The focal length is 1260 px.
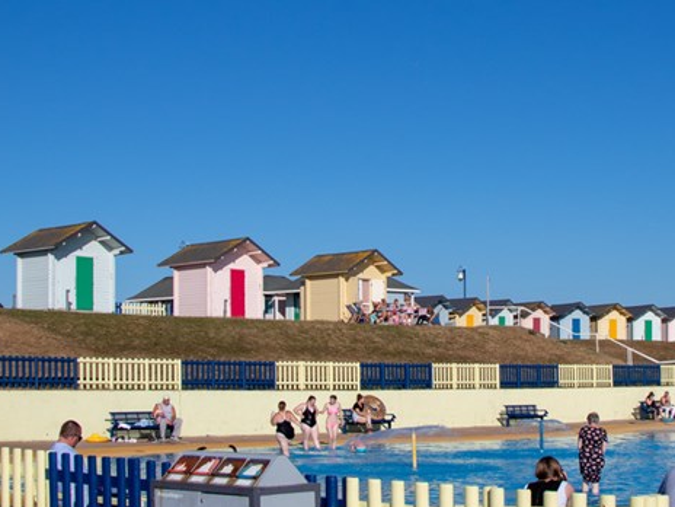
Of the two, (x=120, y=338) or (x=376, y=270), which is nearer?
(x=120, y=338)

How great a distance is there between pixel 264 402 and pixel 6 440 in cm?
764

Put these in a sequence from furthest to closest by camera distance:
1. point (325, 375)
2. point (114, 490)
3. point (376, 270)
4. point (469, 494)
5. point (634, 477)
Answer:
point (376, 270), point (325, 375), point (634, 477), point (114, 490), point (469, 494)

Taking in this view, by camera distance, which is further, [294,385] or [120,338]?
[120,338]

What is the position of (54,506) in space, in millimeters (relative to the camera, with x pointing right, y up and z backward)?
(-2541, -2280, -11621)

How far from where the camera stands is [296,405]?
35284 millimetres

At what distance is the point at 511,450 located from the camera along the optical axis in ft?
102

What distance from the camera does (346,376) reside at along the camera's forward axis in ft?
123

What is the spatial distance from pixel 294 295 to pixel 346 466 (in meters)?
46.6

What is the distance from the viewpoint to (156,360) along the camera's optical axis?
109 ft

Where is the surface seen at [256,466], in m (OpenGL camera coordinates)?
(-0.57, -1.51, -9.01)

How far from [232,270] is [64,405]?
88.2ft

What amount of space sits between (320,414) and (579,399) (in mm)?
10688

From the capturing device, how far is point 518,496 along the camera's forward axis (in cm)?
831

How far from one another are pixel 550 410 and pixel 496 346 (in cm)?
1616

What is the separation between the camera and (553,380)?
42.2 metres

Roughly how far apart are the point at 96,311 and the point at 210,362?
1809cm

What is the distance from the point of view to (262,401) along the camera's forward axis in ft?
112

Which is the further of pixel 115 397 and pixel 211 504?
pixel 115 397

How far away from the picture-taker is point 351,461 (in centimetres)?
2774

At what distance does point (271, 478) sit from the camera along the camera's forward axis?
887 cm

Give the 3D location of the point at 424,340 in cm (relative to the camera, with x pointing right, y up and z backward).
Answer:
(380, -380, -5516)

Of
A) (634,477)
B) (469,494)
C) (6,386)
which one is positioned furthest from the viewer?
(6,386)
